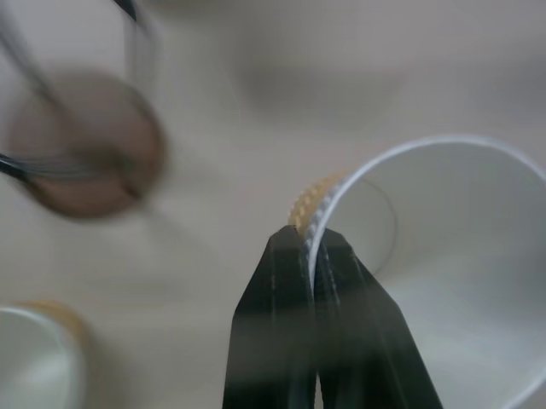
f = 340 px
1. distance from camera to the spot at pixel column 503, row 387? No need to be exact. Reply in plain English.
Maybe 3 inches.
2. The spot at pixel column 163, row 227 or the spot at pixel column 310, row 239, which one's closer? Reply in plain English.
The spot at pixel column 310, row 239 is closer.
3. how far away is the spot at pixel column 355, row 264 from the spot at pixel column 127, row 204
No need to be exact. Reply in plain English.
My estimate is 8 inches.
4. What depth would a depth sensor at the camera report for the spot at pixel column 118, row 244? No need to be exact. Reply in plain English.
Maybe 9 inches.
